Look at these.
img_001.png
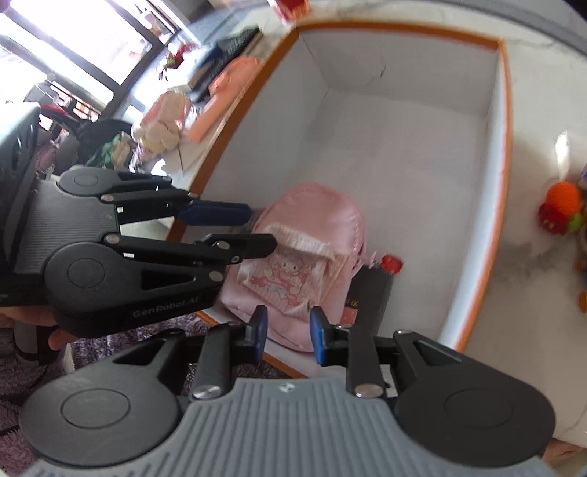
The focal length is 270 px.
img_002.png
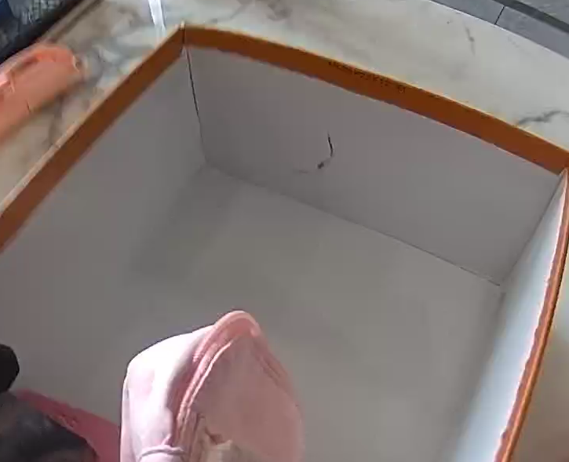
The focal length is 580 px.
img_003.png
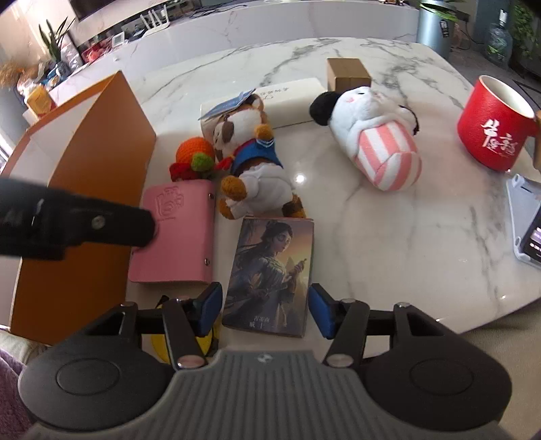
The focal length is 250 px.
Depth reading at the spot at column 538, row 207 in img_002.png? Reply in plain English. The distance between the lens and the spot at column 538, row 207 in img_002.png is 30 centimeters.
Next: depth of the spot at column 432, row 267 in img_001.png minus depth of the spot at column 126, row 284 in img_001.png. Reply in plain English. How much farther the spot at column 432, row 267 in img_001.png is than the spot at column 126, row 284 in img_001.png from the camera: 14 centimeters.
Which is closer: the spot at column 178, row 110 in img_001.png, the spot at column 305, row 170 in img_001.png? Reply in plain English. Comparing how far the spot at column 178, row 110 in img_001.png and the spot at column 305, row 170 in img_001.png are from the camera, the nearer is the spot at column 305, row 170 in img_001.png.
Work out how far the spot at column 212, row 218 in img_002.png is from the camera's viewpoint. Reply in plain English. Judging by eye, the spot at column 212, row 218 in img_002.png is 37 centimeters from the camera.
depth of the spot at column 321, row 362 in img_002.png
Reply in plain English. The scene depth at the spot at column 321, row 362 in img_002.png is 31 centimeters.
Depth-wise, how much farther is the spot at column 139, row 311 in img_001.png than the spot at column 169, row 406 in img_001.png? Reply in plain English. Along the optical axis, the spot at column 139, row 311 in img_001.png is offset behind the spot at column 169, row 406 in img_001.png by 4 centimeters.
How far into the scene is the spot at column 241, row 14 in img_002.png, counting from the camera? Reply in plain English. Judging by eye, the spot at column 241, row 14 in img_002.png is 53 centimeters from the camera.
